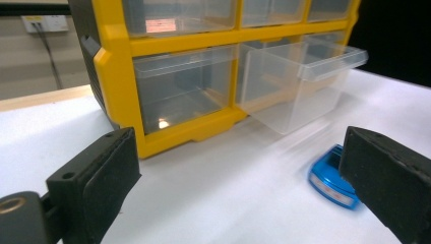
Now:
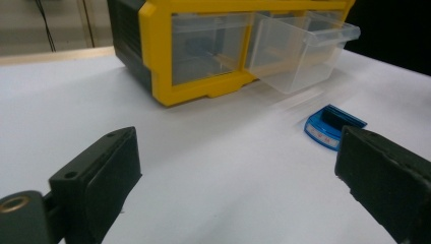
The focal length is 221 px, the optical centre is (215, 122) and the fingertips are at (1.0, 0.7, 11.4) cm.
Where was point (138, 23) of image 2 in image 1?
[96, 71]
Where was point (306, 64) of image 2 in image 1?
[308, 92]
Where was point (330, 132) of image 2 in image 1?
[339, 186]
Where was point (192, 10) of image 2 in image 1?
[161, 50]
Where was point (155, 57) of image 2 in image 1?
[117, 109]
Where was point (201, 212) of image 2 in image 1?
out of view
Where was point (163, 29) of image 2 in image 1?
[123, 77]
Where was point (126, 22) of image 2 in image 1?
[91, 67]
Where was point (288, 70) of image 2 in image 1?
[287, 100]
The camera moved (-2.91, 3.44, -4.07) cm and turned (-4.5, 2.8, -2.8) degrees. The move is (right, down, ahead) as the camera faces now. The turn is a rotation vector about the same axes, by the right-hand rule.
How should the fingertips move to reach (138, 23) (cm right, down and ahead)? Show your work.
In image 1: (96, 71)
Lens distortion: small
Corrected for the turn = (96, 71) rotated by (4.5, -2.8, 2.8) degrees = (82, 44)
Shift in x = 82 - 138 = -56 px
Pixels from centre = 82 - 215 = -133 px
Depth = (focal length * move right - pixels from centre * move ahead) / shift = (221 * (-2.91) - (-133) * (-4.07)) / (-56) = (-643.11 - 541.31) / (-56) = -1184.42 / (-56) = 21.2 cm
Right of the camera = (x - centre x) * depth / focal length = (138 - 215) * 21.2 / 221 = -7.4 cm
Down from the camera = (y - centre y) * depth / focal length = (23 - 122) * 21.2 / 221 = -9.5 cm
From the fingertips = (right, down, depth) - fingertips = (-7.4, -9.5, 21.2) - (1.0, 0.7, 11.4) = (-8.4, -10.2, 9.8) cm
Between the fingers? no
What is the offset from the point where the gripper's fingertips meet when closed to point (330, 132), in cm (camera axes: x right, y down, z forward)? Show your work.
In image 1: (339, 186)
Lens distortion: small
Corrected for the turn = (339, 186) rotated by (4.5, -2.8, 2.8) degrees = (320, 172)
Shift in y = 172 - 132 = 40 px
Pixels from centre = 172 - 122 = 50 px
Depth = (focal length * move down - pixels from centre * move ahead) / shift = (221 * 3.44 - 50 * (-4.07)) / 40 = (760.24 - (-203.5)) / 40 = 963.74 / 40 = 24.1 cm
Right of the camera = (x - centre x) * depth / focal length = (330 - 215) * 24.1 / 221 = 12.5 cm
Down from the camera = (y - centre y) * depth / focal length = (132 - 122) * 24.1 / 221 = 1.1 cm
From the fingertips = (right, down, depth) - fingertips = (12.5, 1.1, 24.1) - (1.0, 0.7, 11.4) = (11.5, 0.4, 12.7) cm
Between the fingers? no
